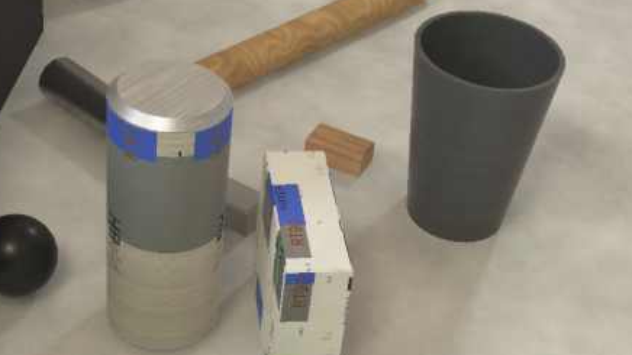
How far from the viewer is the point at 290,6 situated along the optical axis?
0.865m

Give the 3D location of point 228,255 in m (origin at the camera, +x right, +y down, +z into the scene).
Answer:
(-0.046, 0.041, 0.650)

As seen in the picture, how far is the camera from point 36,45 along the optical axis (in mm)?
791

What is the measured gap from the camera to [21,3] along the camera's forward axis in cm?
74.3

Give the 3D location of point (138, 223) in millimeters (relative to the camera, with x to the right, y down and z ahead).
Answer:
(-77, 20, 541)

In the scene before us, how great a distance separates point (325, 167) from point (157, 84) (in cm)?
9.8

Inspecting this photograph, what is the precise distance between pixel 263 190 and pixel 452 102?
0.346ft

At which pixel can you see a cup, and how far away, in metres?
(474,122), 0.619 metres

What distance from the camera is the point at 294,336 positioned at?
1.802ft

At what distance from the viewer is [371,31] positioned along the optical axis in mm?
851

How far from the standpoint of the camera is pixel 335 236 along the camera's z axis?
0.546m

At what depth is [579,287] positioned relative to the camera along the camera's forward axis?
657mm

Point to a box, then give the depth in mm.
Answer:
(300,274), 527 mm

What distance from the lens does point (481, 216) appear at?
2.184 feet
